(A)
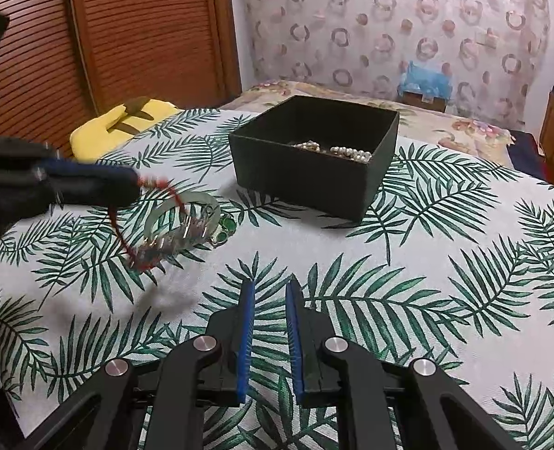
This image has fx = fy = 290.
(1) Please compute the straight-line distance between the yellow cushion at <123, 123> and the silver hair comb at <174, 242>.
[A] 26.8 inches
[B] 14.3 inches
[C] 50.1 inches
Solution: [A] 26.8 inches
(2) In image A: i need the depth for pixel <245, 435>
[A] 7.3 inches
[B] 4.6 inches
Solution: [B] 4.6 inches
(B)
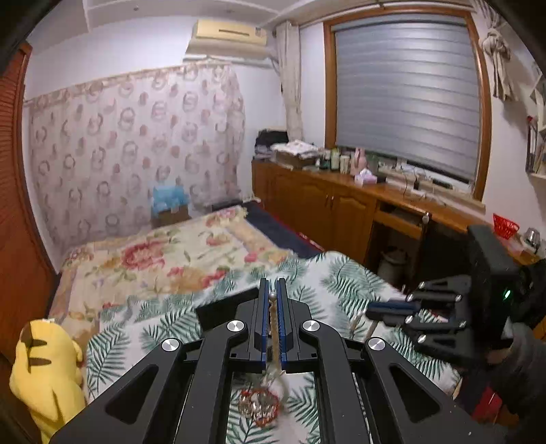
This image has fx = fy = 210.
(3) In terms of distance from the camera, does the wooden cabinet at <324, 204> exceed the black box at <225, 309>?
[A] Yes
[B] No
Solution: [A] Yes
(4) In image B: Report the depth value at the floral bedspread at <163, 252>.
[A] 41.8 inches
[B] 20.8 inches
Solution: [A] 41.8 inches
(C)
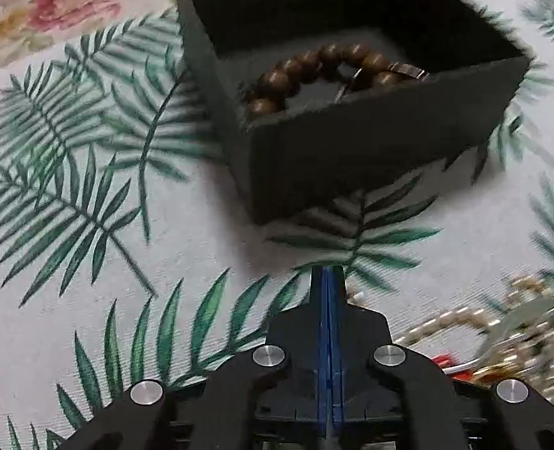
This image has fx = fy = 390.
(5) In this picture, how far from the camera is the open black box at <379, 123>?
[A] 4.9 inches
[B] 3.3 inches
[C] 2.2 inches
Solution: [A] 4.9 inches
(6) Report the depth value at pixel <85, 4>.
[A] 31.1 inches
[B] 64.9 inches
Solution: [A] 31.1 inches
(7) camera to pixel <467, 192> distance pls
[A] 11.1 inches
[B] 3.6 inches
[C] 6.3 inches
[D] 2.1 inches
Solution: [C] 6.3 inches
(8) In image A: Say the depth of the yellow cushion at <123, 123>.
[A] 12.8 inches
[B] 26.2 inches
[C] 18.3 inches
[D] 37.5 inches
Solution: [B] 26.2 inches
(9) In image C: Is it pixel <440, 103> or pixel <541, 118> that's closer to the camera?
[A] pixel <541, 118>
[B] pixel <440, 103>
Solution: [B] pixel <440, 103>
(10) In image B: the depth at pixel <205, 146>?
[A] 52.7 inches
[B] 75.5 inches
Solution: [B] 75.5 inches
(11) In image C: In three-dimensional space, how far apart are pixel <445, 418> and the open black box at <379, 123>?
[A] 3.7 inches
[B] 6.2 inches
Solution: [A] 3.7 inches
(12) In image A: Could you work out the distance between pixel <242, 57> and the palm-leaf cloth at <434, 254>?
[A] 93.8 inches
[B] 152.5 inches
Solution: [A] 93.8 inches
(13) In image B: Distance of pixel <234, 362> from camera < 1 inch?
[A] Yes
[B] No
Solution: [B] No
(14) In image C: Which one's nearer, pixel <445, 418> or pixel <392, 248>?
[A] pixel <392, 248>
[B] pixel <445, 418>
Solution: [B] pixel <445, 418>
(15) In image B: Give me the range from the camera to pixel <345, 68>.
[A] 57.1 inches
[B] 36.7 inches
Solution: [A] 57.1 inches
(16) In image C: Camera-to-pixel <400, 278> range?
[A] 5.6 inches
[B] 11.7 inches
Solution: [A] 5.6 inches
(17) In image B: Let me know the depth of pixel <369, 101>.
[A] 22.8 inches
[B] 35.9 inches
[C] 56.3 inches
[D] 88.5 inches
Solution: [C] 56.3 inches
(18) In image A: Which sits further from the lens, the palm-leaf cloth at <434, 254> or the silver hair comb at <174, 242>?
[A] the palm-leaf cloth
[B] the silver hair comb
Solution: [A] the palm-leaf cloth
